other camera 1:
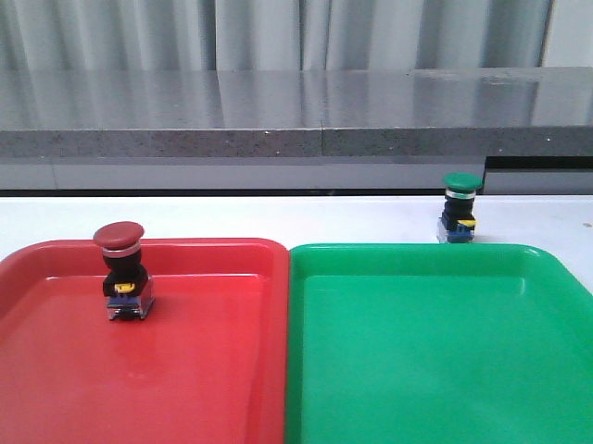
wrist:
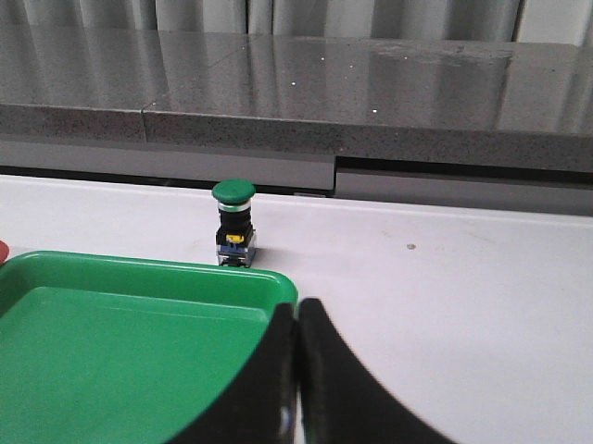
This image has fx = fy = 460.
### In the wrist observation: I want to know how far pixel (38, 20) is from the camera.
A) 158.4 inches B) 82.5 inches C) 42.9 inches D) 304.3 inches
C

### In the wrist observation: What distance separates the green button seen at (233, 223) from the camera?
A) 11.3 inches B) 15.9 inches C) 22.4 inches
B

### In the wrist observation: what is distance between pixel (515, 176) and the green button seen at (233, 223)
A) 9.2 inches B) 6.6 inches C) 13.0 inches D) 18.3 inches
C

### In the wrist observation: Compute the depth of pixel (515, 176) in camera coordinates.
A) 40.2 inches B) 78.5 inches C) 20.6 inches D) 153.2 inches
C

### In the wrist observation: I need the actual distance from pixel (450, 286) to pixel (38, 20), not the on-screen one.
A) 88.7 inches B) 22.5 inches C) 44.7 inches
C

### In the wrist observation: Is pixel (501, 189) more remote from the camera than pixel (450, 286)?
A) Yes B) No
A

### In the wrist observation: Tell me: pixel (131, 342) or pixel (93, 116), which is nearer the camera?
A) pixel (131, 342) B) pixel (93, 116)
A

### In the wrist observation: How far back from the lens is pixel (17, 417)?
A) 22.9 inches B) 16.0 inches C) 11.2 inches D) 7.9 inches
C

